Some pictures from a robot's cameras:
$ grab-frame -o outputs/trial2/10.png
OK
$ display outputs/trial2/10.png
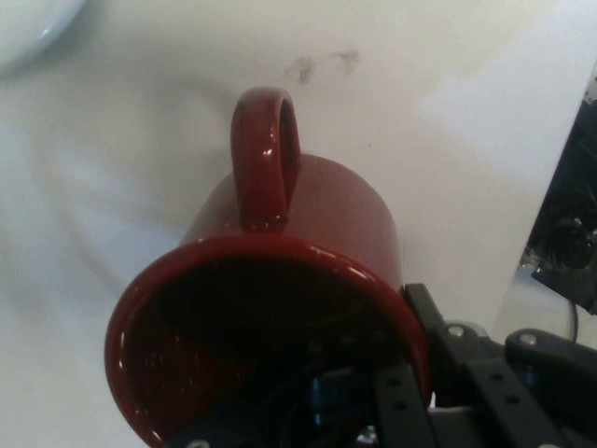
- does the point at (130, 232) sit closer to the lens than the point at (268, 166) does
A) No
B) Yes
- A
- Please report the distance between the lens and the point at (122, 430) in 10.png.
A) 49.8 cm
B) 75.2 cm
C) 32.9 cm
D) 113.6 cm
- C
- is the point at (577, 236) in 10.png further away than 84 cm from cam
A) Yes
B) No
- B
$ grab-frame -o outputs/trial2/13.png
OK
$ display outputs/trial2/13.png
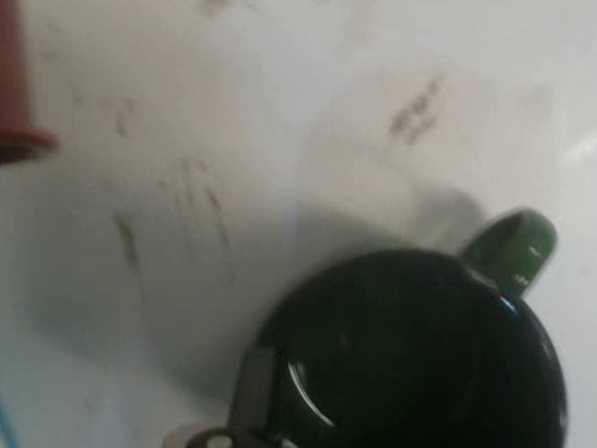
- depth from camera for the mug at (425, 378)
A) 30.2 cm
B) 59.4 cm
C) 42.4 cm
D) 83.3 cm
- A
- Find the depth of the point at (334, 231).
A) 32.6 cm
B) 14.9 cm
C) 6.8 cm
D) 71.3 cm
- A
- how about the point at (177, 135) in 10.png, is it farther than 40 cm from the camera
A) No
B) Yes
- A
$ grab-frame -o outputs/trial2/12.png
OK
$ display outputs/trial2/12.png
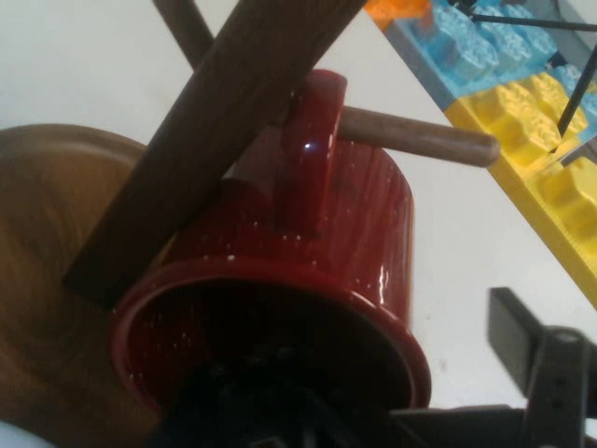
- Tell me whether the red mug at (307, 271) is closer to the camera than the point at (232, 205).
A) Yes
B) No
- A
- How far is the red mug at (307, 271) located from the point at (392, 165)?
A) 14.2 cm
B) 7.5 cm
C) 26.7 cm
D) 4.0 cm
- B
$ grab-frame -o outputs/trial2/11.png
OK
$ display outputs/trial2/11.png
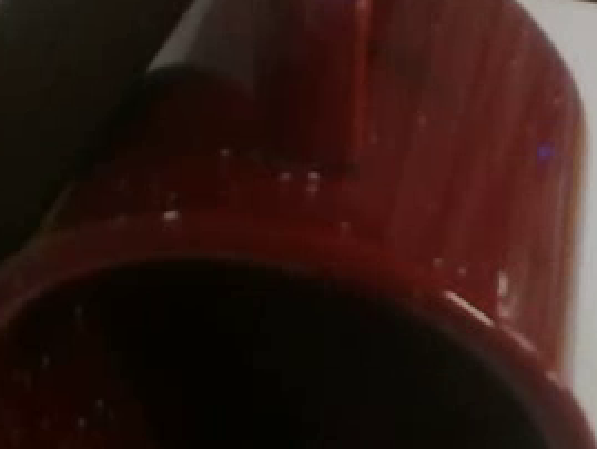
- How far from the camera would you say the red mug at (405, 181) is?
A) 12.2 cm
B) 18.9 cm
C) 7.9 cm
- B
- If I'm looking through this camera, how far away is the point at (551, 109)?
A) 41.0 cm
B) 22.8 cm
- B
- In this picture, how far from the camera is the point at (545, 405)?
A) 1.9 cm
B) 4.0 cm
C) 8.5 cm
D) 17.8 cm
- D
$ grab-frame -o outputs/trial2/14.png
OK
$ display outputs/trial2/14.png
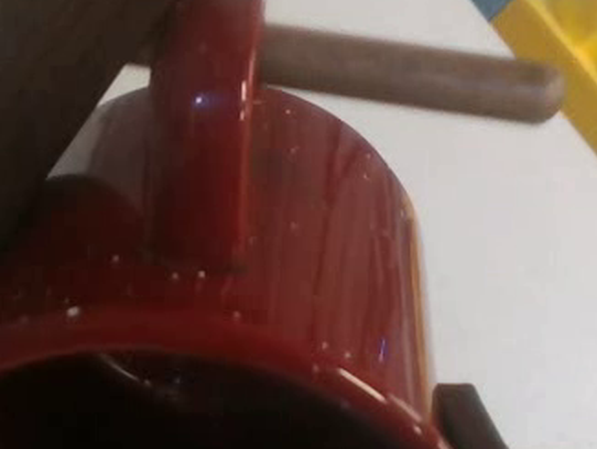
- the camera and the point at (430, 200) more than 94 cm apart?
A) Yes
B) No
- B
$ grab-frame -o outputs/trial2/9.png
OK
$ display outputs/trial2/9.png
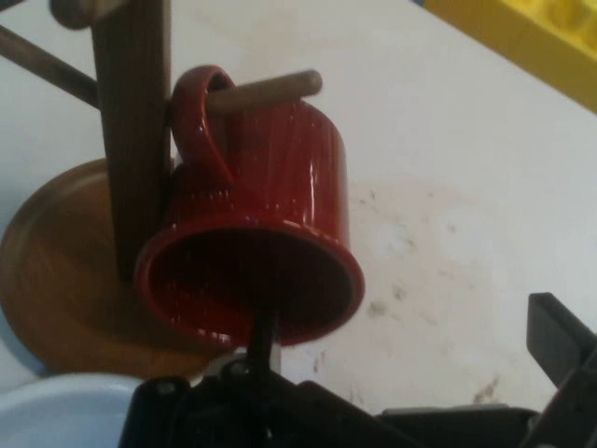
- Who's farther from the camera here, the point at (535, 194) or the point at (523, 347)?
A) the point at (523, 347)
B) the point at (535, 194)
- B
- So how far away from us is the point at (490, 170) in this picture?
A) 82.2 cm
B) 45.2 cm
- B
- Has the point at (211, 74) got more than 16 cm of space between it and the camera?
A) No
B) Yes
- B
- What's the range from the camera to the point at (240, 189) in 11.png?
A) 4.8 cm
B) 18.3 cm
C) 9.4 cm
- B
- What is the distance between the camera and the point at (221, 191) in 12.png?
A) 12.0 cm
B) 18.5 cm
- B
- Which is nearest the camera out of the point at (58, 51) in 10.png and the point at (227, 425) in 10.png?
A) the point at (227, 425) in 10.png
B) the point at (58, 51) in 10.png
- A
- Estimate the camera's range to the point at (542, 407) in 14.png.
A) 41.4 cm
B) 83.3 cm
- A
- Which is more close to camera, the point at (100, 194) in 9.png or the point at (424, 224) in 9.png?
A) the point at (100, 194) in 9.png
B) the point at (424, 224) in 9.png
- A
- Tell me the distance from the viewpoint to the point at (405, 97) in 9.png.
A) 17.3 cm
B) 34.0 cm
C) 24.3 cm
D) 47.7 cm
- D
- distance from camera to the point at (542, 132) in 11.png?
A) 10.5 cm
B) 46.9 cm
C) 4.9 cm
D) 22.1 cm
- D
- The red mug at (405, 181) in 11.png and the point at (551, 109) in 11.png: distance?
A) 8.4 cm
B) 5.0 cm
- B
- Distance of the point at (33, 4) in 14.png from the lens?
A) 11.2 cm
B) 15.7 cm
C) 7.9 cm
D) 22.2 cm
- B
